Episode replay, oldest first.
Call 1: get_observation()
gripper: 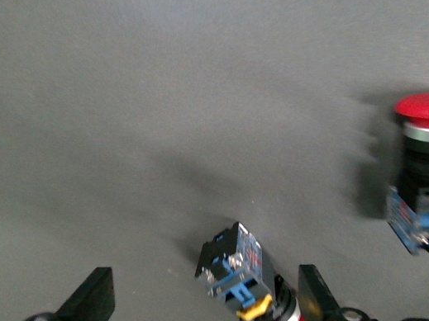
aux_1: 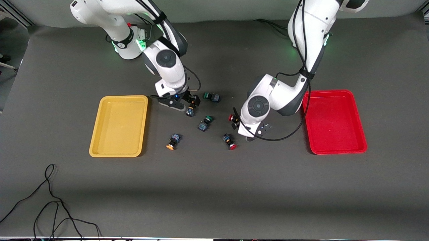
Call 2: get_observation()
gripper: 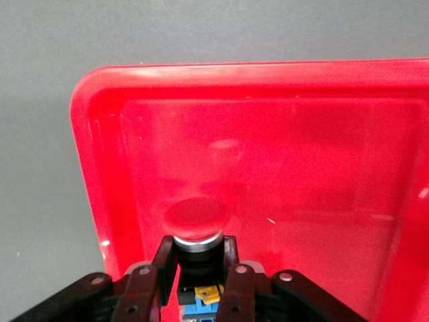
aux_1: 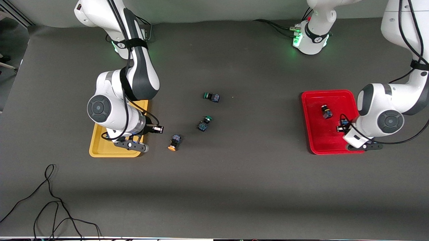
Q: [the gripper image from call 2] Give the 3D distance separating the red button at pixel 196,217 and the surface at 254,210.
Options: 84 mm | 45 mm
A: 84 mm
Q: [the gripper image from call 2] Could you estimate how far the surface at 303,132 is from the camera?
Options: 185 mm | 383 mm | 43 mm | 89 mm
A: 185 mm
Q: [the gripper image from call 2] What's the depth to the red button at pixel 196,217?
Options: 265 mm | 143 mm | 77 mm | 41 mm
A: 143 mm
